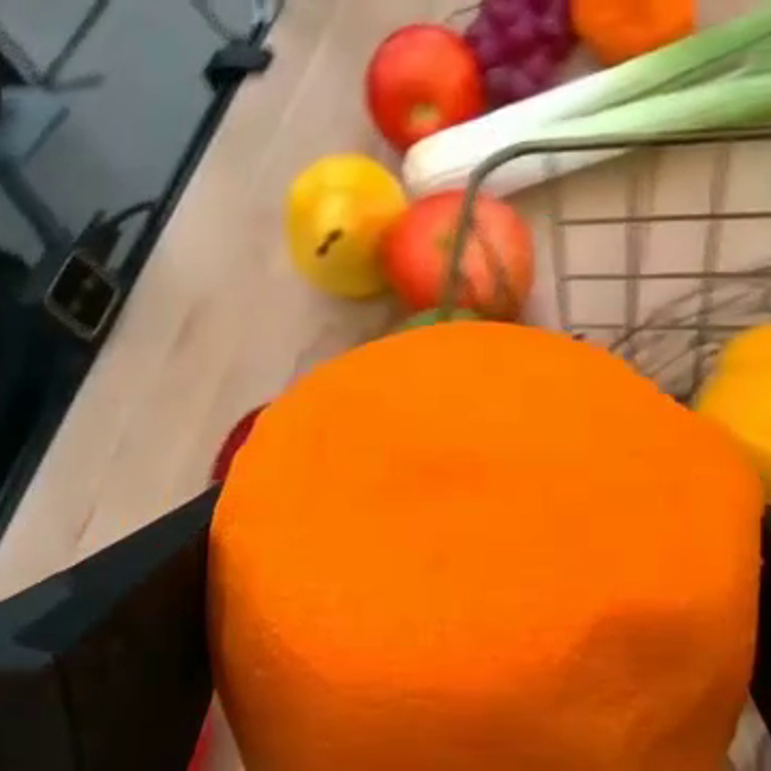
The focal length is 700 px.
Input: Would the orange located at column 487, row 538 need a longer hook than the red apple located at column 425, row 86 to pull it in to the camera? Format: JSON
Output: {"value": "no"}
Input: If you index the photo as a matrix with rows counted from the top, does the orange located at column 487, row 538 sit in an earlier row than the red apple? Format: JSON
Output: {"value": "no"}
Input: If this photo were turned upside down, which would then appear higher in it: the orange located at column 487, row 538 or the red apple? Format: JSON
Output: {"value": "the orange"}
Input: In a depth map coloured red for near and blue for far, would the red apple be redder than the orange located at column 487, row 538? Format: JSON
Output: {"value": "no"}
